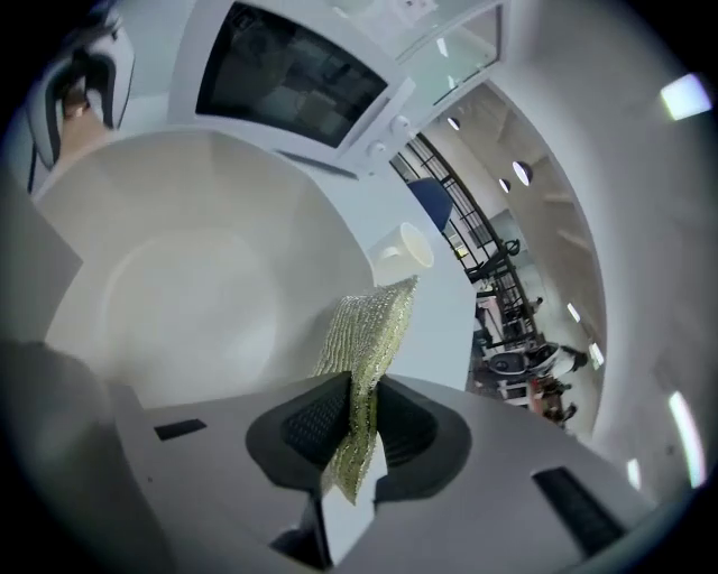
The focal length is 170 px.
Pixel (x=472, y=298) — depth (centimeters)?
64 centimeters
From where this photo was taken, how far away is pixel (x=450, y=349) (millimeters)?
369 millimeters
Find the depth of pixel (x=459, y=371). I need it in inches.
14 inches
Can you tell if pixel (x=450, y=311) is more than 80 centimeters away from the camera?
no
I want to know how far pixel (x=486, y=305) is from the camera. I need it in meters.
1.60 meters
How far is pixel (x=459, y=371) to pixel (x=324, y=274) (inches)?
16 inches
